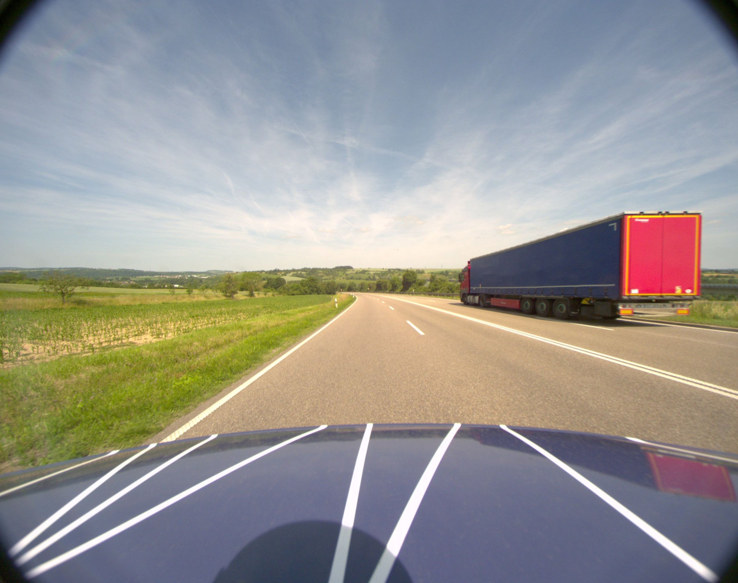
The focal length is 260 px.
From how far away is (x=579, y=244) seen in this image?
10.6 metres

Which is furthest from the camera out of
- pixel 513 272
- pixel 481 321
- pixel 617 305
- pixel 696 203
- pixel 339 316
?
pixel 339 316

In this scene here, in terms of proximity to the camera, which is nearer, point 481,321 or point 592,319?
point 592,319

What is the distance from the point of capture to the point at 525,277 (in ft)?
47.4

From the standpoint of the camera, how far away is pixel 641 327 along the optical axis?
10.0m

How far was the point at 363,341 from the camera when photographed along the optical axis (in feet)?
27.8

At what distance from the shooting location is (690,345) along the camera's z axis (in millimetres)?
2066

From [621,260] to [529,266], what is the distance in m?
5.25

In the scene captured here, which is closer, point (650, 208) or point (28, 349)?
point (650, 208)

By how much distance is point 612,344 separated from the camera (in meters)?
7.26

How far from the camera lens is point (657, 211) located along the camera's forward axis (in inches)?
303

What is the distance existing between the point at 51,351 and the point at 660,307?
20860 millimetres

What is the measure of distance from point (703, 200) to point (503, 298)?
36.1 feet

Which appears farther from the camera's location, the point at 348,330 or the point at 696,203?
the point at 348,330

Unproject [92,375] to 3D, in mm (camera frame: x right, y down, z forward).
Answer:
(-5755, 1691, 5375)

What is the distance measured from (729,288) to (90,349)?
62.4 ft

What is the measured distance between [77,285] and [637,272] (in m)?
53.2

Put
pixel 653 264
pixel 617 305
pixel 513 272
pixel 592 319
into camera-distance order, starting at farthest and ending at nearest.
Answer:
pixel 513 272 → pixel 592 319 → pixel 617 305 → pixel 653 264

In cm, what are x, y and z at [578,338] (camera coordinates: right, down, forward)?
(651, 137, 808)

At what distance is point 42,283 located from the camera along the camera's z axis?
30.5 m

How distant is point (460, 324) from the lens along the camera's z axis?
11870 mm

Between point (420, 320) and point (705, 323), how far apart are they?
11.8m

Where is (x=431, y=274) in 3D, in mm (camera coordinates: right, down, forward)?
(14183, -4559, 60350)
